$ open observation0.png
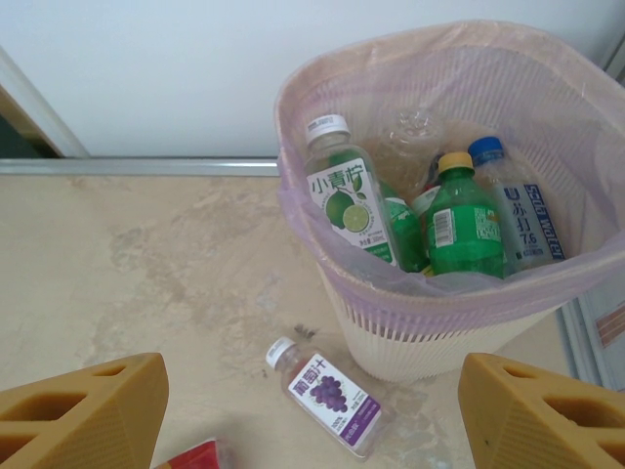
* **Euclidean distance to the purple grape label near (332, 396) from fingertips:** 14.3 in.
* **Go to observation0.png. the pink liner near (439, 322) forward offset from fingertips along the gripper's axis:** 4.7 in.
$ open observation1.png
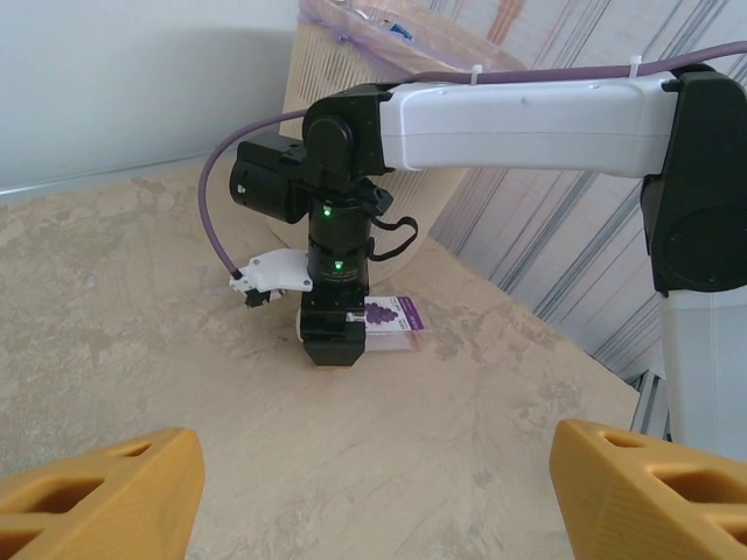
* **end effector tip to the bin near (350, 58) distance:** 16.1 in.
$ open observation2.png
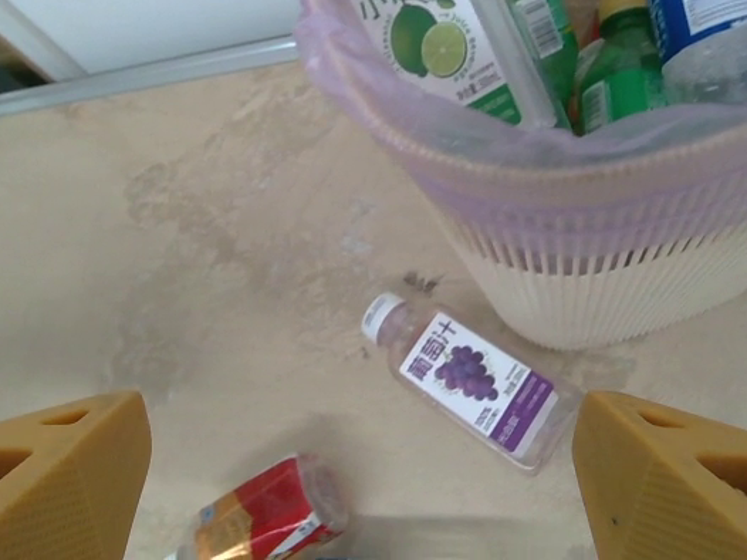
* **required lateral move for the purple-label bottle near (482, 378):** Right.
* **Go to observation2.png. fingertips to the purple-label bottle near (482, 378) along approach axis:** 8.7 in.
